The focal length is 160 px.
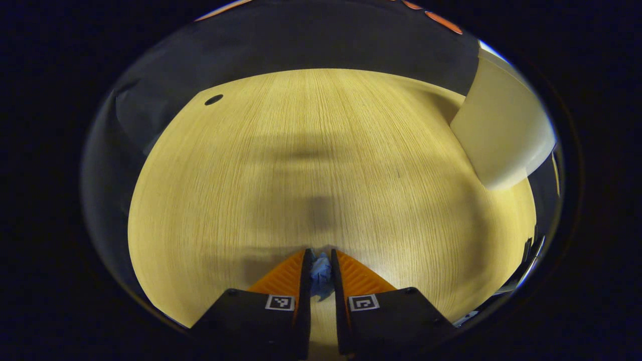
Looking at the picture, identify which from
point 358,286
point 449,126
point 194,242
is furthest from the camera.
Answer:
point 449,126

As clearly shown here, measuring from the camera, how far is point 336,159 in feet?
0.61

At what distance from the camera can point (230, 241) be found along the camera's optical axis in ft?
0.45

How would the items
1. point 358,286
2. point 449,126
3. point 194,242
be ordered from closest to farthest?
point 358,286
point 194,242
point 449,126

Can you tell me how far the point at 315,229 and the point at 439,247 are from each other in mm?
142

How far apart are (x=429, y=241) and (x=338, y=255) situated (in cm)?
10.5

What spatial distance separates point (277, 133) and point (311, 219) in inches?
5.62

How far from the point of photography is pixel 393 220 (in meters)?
0.15

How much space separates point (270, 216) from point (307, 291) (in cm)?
9.5

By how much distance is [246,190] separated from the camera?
0.546 feet

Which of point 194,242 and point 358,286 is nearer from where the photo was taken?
point 358,286

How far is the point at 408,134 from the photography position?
21.0cm

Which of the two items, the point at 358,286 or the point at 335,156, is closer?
the point at 358,286

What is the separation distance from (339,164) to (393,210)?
3.28 inches

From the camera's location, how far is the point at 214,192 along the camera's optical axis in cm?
16.5

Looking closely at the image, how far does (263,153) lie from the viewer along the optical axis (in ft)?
0.63

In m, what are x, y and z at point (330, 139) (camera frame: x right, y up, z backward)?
(0.014, 0.064, -0.200)

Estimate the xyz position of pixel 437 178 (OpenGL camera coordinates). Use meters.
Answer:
(0.155, 0.007, -0.171)

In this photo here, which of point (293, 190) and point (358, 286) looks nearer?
point (358, 286)

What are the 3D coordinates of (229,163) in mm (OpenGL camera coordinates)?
(-118, 30, -186)

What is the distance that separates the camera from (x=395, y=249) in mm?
134

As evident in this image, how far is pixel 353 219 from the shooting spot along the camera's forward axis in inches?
5.91

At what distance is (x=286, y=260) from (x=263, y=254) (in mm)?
37
